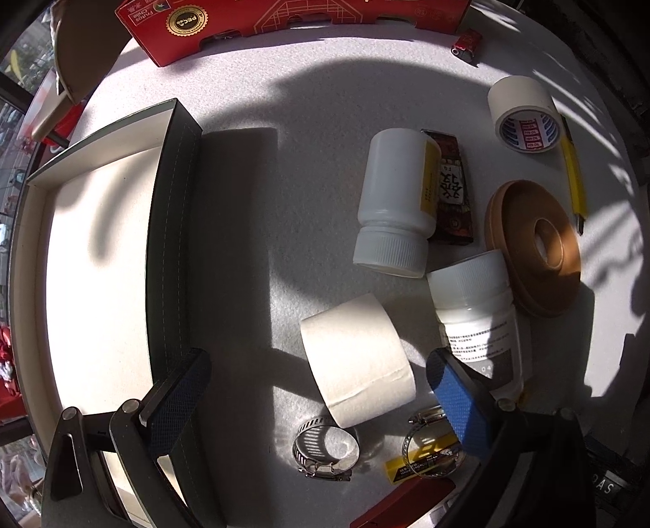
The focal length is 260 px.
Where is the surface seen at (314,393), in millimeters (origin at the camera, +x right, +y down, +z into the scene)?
(-4, 51, 92)

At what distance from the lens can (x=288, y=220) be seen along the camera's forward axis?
4.05 inches

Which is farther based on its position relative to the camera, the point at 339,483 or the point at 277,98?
the point at 277,98

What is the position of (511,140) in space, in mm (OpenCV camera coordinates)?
(107, -72, 106)

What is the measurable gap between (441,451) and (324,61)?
0.699 feet

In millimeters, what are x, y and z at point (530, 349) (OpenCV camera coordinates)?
(101, 40, 91)

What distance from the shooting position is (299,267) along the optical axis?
100 mm

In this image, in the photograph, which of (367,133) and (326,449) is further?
(367,133)

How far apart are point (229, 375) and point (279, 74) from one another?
158 mm

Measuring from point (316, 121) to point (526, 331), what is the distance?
143 millimetres

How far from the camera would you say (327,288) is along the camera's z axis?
9.8cm

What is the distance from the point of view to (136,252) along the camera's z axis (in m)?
0.099

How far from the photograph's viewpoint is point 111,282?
0.096m

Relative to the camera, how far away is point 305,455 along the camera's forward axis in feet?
0.288

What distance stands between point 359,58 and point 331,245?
0.395ft

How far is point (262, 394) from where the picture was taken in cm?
9.3

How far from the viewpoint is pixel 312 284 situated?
0.324ft

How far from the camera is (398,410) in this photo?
0.296 feet

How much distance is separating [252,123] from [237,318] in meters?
0.093

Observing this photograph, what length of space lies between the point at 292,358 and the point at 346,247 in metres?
0.049
